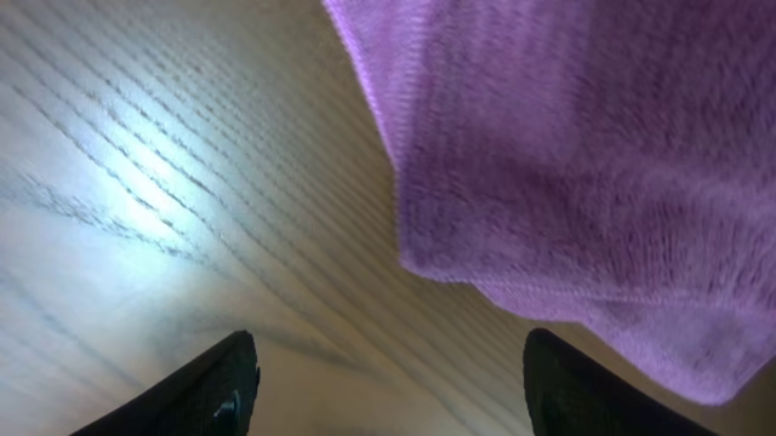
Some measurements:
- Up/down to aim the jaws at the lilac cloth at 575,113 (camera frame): up
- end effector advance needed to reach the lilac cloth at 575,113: 0.08 m
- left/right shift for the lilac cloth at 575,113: right 0.07 m
